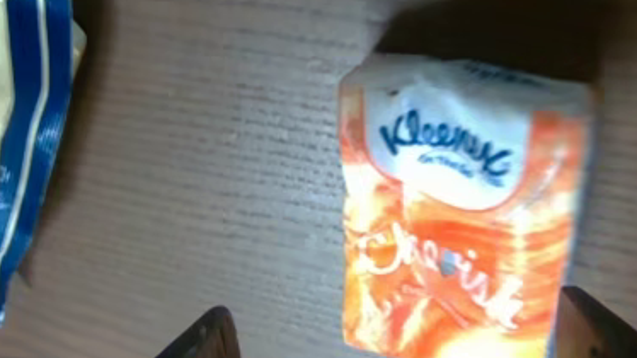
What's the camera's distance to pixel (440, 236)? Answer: 116 millimetres
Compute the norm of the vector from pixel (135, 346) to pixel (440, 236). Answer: 147 millimetres
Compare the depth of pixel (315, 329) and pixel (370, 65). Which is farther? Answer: pixel (315, 329)
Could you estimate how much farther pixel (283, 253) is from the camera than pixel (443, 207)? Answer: 61 millimetres
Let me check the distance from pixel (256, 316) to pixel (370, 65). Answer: 105 millimetres
